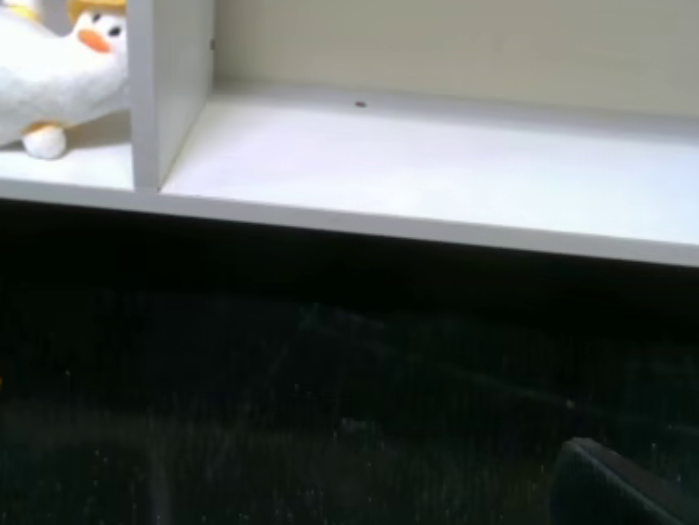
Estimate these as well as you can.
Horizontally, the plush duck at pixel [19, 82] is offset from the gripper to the left.
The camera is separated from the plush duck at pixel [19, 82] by 32 centimeters.
